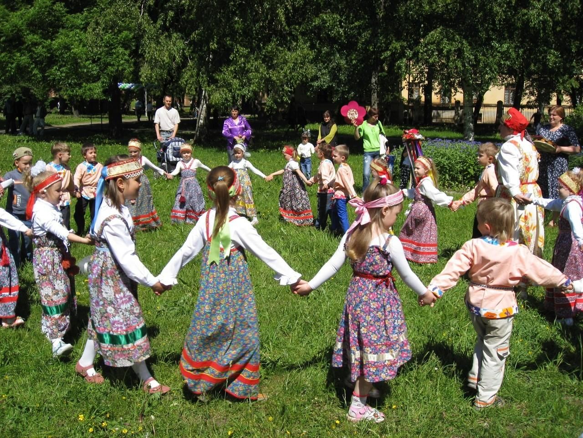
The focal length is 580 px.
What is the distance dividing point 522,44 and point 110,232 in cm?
1844

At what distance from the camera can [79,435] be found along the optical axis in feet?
13.6

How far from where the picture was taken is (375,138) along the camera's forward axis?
11922 millimetres

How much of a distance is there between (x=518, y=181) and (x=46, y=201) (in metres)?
4.75

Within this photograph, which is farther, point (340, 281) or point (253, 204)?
point (253, 204)

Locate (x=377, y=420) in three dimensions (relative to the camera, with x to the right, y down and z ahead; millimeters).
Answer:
(629, 1476, 4270)

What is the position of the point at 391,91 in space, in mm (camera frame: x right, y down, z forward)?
(4333, -5498, 25266)

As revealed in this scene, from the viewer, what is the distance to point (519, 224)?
21.6ft

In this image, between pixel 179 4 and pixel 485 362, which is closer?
pixel 485 362

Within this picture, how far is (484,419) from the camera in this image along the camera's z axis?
4.32m

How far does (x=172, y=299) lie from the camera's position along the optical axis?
6449mm

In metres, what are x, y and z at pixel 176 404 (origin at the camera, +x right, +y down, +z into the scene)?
(-0.88, 1.42, 4.45)

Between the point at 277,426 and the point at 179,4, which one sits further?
the point at 179,4

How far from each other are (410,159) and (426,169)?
3.56ft

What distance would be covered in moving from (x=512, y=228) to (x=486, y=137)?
25979mm

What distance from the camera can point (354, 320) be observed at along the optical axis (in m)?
4.16

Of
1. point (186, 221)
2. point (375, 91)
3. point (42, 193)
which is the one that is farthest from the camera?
point (375, 91)

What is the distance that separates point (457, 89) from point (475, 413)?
18.7 metres

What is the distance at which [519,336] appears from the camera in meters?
5.50

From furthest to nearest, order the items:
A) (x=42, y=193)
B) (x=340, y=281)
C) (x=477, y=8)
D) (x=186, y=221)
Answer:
(x=477, y=8) → (x=186, y=221) → (x=340, y=281) → (x=42, y=193)

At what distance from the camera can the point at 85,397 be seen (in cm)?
457

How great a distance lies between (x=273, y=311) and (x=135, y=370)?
1.80 meters

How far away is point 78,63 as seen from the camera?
20.6 m
